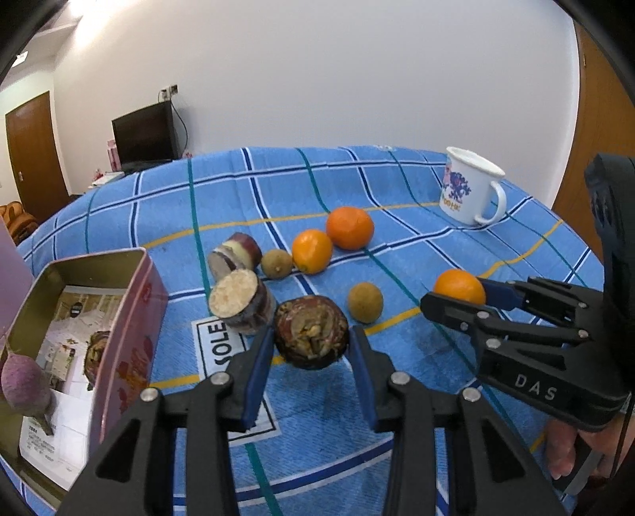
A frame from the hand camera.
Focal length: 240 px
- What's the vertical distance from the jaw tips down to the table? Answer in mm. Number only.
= 27
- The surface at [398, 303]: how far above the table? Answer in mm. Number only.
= 0
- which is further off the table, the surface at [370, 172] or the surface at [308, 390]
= surface at [370, 172]
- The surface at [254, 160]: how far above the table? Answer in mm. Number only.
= 55
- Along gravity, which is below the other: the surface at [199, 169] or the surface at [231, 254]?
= surface at [231, 254]
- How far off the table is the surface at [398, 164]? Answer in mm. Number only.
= 42
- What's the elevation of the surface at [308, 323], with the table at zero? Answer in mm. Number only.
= 46
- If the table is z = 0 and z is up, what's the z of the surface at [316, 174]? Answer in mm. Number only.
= 33
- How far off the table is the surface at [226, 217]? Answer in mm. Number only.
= 16
